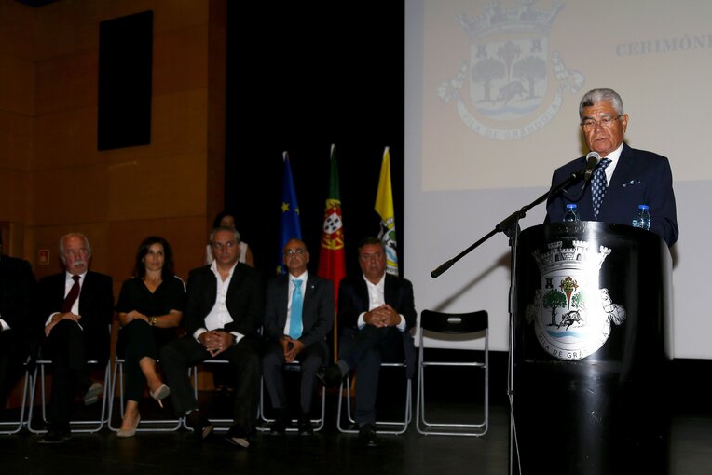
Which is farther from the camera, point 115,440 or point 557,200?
point 115,440

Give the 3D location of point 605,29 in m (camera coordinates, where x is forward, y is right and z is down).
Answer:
(5.08, 1.73, -1.45)

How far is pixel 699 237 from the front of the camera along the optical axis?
4.73 meters

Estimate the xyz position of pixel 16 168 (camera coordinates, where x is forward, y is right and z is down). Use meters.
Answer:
(7.78, -3.51, -0.71)

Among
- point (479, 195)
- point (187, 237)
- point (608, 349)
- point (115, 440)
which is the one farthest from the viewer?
point (187, 237)

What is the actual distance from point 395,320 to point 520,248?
2.31 meters

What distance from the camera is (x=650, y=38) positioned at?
4.93m

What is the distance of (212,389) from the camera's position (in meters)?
6.78

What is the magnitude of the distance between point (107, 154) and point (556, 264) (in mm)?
6146

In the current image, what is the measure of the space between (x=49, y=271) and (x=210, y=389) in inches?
88.1

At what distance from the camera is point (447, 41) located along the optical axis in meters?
5.63

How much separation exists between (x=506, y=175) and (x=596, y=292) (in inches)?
128

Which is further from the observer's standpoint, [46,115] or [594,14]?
[46,115]

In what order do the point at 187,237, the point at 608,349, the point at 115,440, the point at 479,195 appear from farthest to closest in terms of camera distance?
the point at 187,237, the point at 479,195, the point at 115,440, the point at 608,349

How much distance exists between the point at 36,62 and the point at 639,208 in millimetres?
7341

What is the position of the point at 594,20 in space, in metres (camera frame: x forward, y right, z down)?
(5.12, 1.67, -1.52)

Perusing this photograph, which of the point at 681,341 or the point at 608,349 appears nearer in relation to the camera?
the point at 608,349

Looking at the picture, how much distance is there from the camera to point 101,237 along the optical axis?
7.40 meters

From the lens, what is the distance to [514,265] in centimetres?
230

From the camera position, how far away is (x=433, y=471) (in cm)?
349

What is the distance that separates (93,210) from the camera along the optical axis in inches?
294

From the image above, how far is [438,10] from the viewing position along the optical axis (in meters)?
5.69

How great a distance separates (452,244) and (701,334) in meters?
1.83
